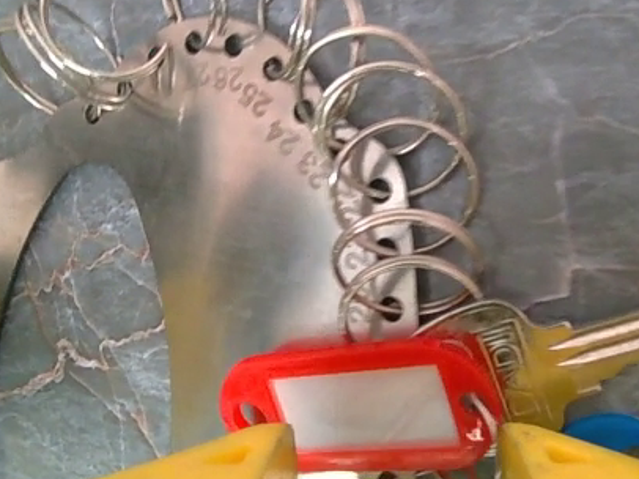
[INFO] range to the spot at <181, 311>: 12.4 centimeters.
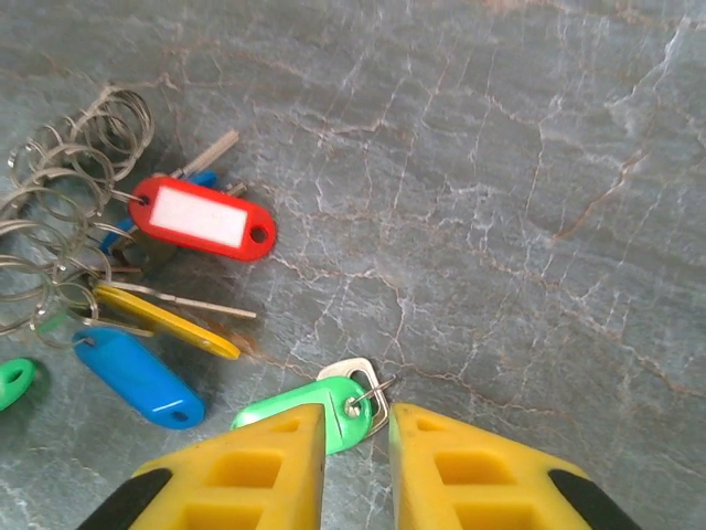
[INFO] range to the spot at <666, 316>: 12.7 centimeters.
